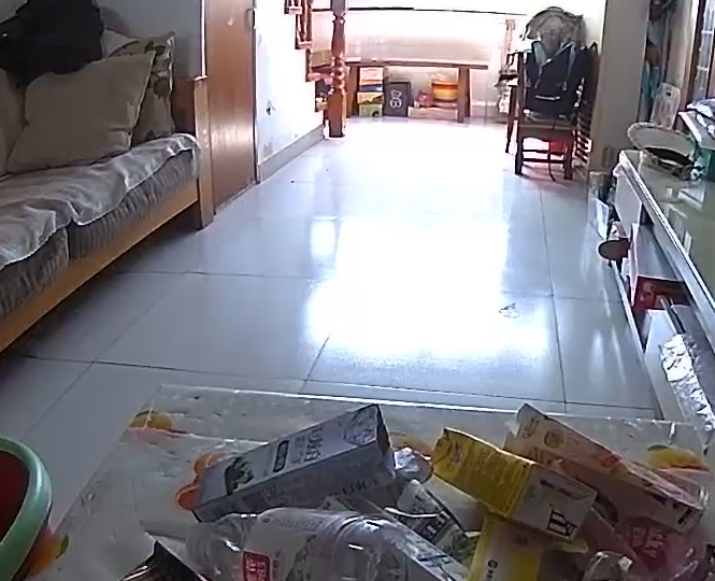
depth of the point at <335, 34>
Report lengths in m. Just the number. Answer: 4.033
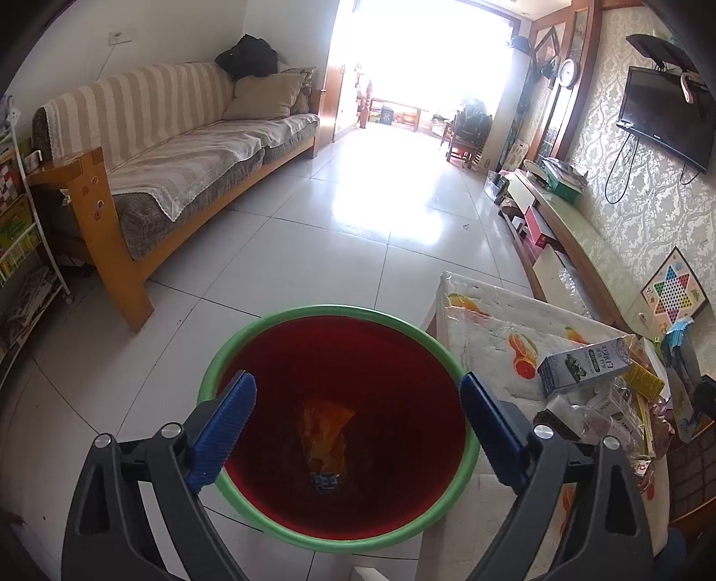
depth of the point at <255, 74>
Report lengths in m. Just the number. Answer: 1.273
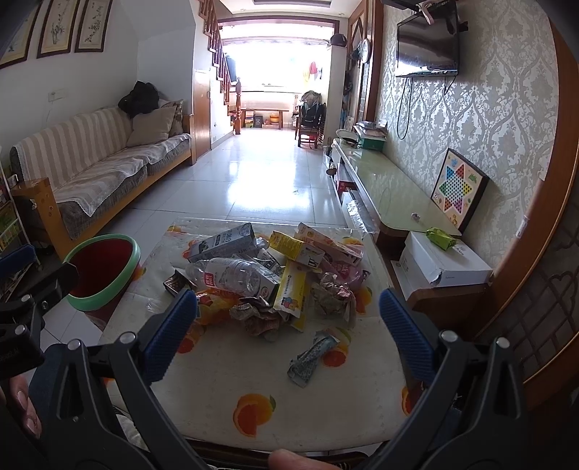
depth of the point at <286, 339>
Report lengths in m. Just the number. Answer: 0.330
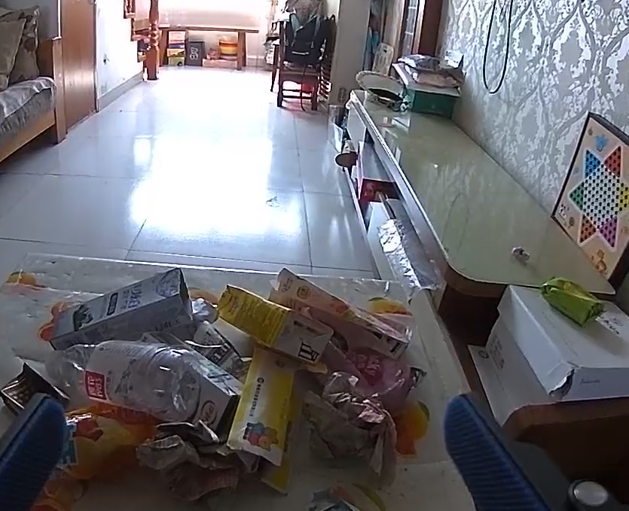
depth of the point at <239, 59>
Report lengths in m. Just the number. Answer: 4.593
